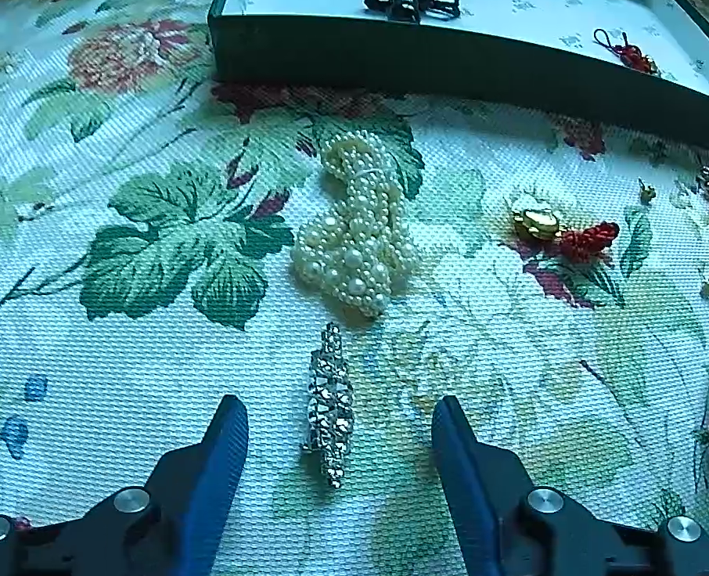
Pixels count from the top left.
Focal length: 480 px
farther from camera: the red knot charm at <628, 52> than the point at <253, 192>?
Yep
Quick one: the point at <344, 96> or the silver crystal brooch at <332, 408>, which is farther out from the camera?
The point at <344, 96>
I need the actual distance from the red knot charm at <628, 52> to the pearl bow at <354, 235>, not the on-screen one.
9.3 inches
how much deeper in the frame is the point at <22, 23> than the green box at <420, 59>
1.4 inches
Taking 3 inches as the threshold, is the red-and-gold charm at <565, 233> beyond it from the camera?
Yep
